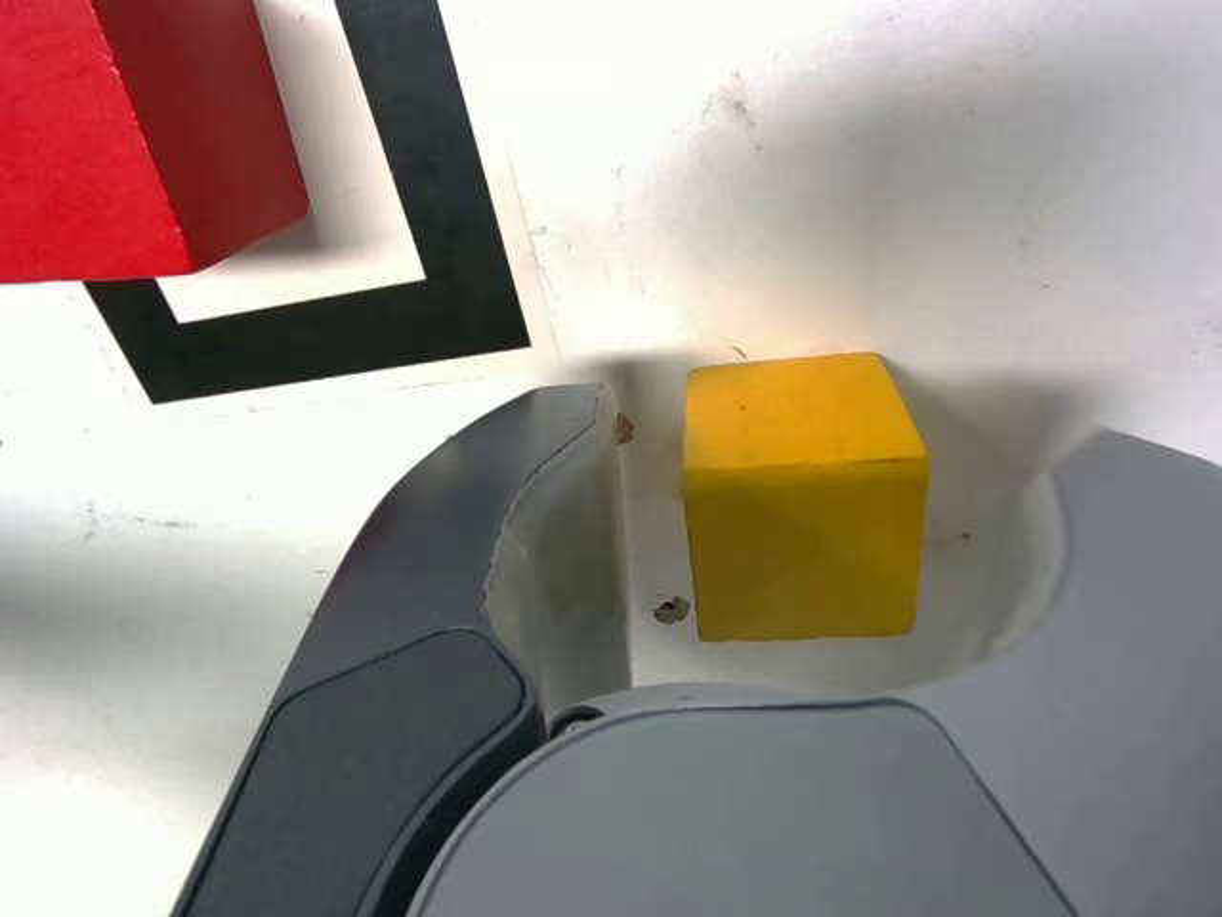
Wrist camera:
Starting above the yellow cube near 804,449, does the gripper need to move left in the image to reach the red cube near 149,161?
a: yes
b: no

a

Which sideways nudge to the red cube near 149,161 is the risky one with the yellow cube near 804,449 nearby, left or right from the camera's view?
a: right
b: left

a

Scanning upward from the bottom edge of the image, which of the red cube near 149,161 or the yellow cube near 804,449 do you hit last?
a: the yellow cube
b: the red cube

b

